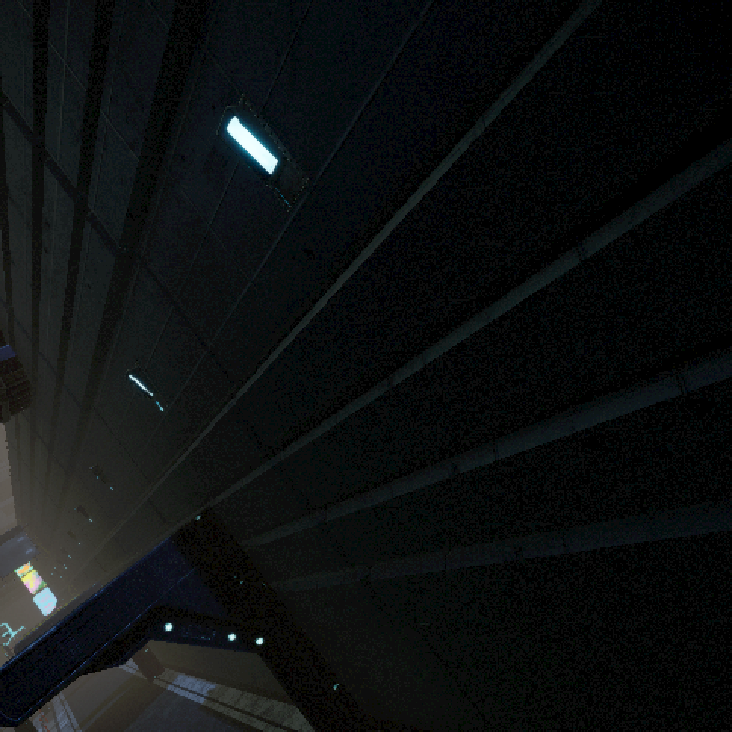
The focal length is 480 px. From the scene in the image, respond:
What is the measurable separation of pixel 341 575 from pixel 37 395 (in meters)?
10.7

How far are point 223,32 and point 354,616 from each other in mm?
7015

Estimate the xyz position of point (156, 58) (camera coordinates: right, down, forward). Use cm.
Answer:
(-183, -268, 419)

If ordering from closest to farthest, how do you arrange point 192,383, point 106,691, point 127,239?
1. point 127,239
2. point 192,383
3. point 106,691

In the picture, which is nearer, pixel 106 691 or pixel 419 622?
pixel 419 622

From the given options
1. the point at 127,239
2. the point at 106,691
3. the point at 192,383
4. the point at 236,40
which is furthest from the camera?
the point at 106,691

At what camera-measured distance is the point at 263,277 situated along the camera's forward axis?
501 cm

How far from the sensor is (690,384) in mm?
2725

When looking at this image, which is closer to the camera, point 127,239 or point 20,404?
point 127,239

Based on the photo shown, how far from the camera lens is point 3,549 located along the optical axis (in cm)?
2976

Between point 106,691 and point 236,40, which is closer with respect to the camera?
point 236,40

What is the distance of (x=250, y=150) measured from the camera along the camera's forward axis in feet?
13.5

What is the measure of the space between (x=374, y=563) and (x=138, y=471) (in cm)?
737

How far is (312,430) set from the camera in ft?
18.2

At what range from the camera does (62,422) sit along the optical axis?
12.6 m

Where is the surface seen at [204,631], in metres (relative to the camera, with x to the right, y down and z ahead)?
(-2.58, 4.24, 7.88)

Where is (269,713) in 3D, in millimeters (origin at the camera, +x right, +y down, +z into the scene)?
(-2325, 8364, 11894)

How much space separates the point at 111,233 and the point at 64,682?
599 centimetres

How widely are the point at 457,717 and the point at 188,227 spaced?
741 cm

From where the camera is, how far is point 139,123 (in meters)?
4.76

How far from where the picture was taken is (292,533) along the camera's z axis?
6.96 m

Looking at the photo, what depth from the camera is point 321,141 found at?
377cm

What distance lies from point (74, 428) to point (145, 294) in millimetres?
7156
